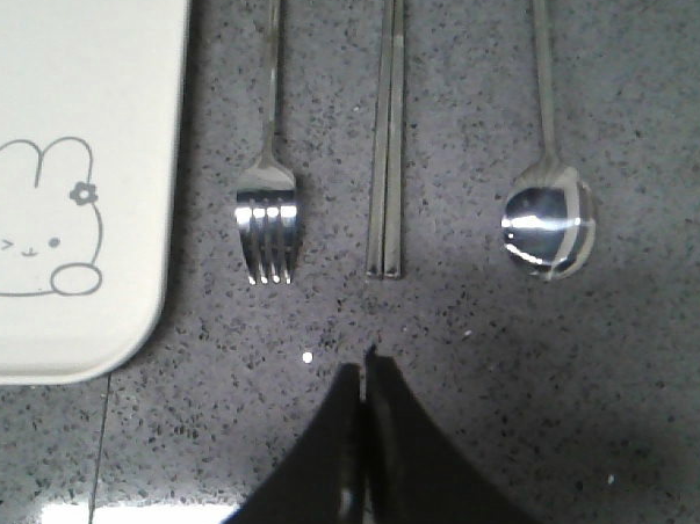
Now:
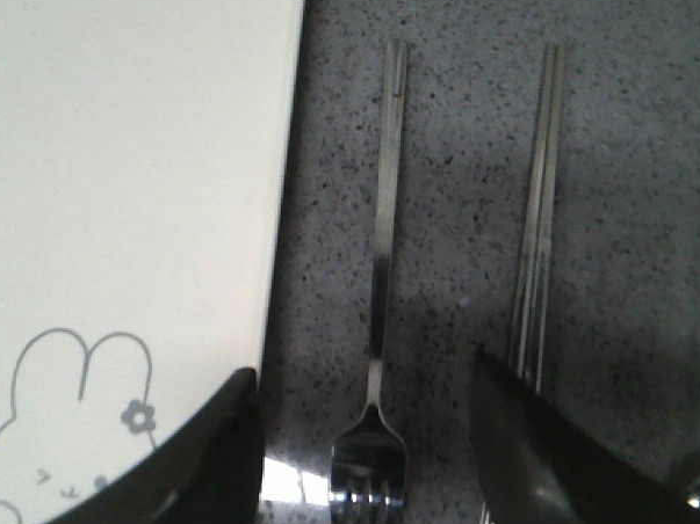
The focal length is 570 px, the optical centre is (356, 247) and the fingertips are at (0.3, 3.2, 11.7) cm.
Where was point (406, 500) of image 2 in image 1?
[303, 226]
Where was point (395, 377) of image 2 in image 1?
[290, 148]
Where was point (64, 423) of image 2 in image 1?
[23, 205]
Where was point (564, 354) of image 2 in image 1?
[422, 116]
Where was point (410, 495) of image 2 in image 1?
[307, 225]
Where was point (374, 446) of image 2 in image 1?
[272, 187]
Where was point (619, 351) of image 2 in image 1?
[464, 110]
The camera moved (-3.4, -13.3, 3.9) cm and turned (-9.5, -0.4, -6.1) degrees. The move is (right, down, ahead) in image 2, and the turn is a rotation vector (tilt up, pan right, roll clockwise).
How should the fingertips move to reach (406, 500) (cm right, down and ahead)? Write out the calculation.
Same point in image 1: (303, 226)
Lens distortion: small
Corrected for the turn = (303, 226) rotated by (9.5, 0.4, 6.1) degrees = (314, 125)
Parallax in y = 125 - 500 = -375 px
Pixels from centre = 125 - 247 = -122 px
Depth = (focal length · move down - pixels from centre · move ahead) / parallax = (570 · (-13.3) - (-122) · 3.9) / (-375) = (-7581 - (-475.8)) / (-375) = -7105.2 / (-375) = 18.9 cm
Right of the camera = (x - centre x) · depth / focal length = (406 - 356) · 18.9 / 570 = 1.7 cm
Down from the camera = (y - centre y) · depth / focal length = (500 - 247) · 18.9 / 570 = 8.4 cm
Offset = (right, down, depth) - fingertips = (1.7, 8.4, 18.9) - (0.3, 3.2, 11.7) = (1.4, 5.2, 7.2) cm
Between the fingers? no
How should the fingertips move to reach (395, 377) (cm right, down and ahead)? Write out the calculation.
Same point in image 1: (290, 148)
Lens distortion: small
Corrected for the turn = (290, 148) rotated by (9.5, 0.4, 6.1) degrees = (308, 40)
Parallax in y = 40 - 377 = -337 px
Pixels from centre = 40 - 247 = -207 px
Depth = (focal length · move down - pixels from centre · move ahead) / parallax = (570 · (-13.3) - (-207) · 3.9) / (-337) = (-7581 - (-807.3)) / (-337) = -6773.7 / (-337) = 20.1 cm
Right of the camera = (x - centre x) · depth / focal length = (395 - 356) · 20.1 / 570 = 1.4 cm
Down from the camera = (y - centre y) · depth / focal length = (377 - 247) · 20.1 / 570 = 4.6 cm
Offset = (right, down, depth) - fingertips = (1.4, 4.6, 20.1) - (0.3, 3.2, 11.7) = (1.1, 1.4, 8.4) cm
Between the fingers? no
